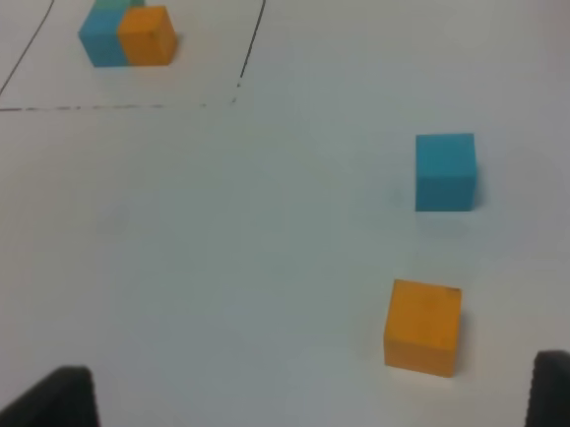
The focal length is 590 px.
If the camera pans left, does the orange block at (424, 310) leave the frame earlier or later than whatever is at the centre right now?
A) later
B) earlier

B)

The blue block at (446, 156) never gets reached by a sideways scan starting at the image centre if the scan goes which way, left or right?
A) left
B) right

A)

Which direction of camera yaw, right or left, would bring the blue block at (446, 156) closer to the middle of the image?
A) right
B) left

A)

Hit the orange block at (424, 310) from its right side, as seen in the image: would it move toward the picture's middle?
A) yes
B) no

A)

